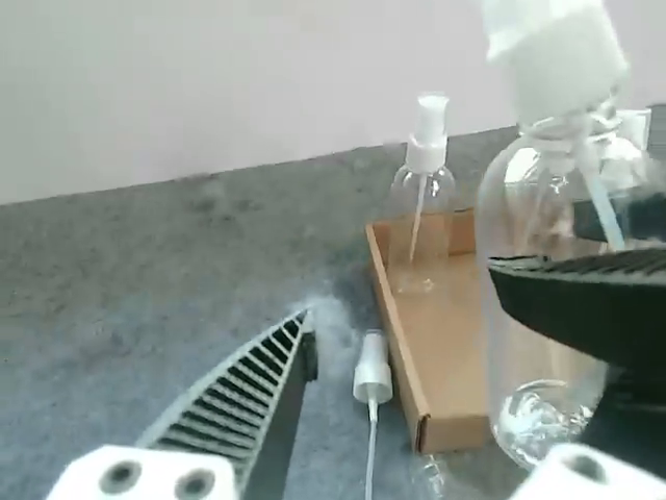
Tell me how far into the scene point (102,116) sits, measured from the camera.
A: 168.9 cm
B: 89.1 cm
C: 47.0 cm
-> C
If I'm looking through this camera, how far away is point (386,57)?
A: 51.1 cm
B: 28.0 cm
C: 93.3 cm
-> A
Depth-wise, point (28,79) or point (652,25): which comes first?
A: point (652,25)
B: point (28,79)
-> B
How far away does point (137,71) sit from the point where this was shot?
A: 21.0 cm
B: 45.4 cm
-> B
